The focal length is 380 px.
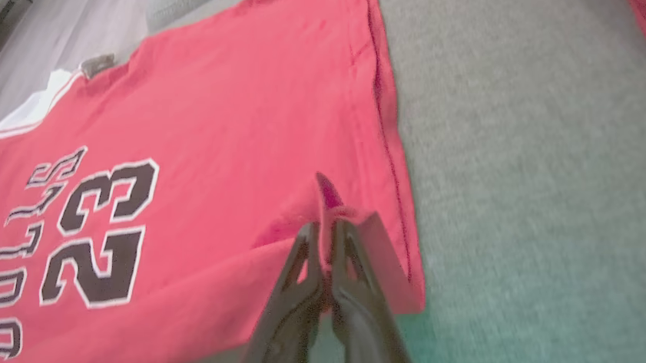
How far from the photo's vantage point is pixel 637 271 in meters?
0.119

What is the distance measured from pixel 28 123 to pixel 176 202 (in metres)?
0.256

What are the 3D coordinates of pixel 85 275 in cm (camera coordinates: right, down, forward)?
(-13.4, 5.3, 20.9)

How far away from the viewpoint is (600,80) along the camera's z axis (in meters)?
0.154

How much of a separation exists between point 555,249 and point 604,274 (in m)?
0.016

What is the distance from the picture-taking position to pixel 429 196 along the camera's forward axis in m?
0.157

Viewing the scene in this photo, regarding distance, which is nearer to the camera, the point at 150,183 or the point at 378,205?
the point at 378,205

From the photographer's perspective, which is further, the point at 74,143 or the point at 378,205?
the point at 74,143

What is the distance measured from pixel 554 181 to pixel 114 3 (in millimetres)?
2071

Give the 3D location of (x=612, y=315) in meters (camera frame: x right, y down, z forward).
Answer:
(0.093, 0.043, 0.116)

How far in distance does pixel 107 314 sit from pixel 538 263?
0.201 m

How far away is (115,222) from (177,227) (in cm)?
5.0

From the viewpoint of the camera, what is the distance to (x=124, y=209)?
0.222 m

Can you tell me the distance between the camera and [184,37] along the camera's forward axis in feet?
0.960

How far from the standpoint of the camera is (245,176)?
19.9cm

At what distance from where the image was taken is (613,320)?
0.379 feet

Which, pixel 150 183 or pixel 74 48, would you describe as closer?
pixel 150 183

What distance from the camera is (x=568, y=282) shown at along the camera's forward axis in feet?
0.409

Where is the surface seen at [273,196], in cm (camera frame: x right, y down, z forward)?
(-2.4, 0.8, 18.4)

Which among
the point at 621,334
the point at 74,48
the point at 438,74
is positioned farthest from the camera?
the point at 74,48

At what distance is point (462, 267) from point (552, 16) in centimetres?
13.0

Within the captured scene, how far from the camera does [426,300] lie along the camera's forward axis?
13.9 centimetres

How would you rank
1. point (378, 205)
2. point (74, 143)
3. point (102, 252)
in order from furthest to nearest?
point (74, 143) > point (102, 252) > point (378, 205)
